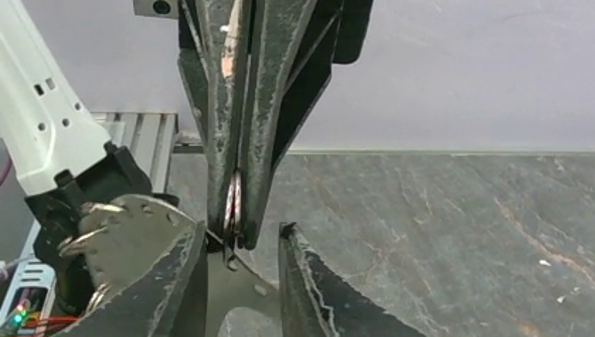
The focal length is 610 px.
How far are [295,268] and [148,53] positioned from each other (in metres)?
0.675

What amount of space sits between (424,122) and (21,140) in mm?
553

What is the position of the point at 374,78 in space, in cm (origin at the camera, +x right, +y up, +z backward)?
(9.6, 11.4, -78.7)

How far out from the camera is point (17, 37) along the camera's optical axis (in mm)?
412

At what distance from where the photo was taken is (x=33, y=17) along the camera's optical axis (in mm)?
701

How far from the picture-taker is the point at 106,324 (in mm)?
84

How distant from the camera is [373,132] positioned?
0.839 metres

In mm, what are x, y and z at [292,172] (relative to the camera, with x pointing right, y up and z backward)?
(-7, -4, -712)

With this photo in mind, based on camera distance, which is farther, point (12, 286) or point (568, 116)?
point (568, 116)

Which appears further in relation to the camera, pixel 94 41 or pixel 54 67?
pixel 94 41

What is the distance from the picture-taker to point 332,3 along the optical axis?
0.592 feet

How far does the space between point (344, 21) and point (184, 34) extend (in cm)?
5.1

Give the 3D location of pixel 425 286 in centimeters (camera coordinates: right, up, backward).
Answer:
(11.8, -11.1, -58.3)

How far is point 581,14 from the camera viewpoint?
2.475ft

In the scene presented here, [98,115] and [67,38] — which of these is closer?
[67,38]

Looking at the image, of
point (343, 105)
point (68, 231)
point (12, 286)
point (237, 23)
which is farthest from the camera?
point (343, 105)

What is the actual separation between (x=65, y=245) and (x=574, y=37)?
64.8 centimetres

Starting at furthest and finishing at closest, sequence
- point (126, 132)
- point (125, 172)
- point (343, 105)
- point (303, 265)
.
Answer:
point (343, 105) → point (126, 132) → point (125, 172) → point (303, 265)

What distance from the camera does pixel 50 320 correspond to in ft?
1.641

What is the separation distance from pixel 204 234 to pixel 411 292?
1.531ft

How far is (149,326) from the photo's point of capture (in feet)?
0.274

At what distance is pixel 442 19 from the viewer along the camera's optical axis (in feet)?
2.443

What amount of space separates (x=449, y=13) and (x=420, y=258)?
306mm
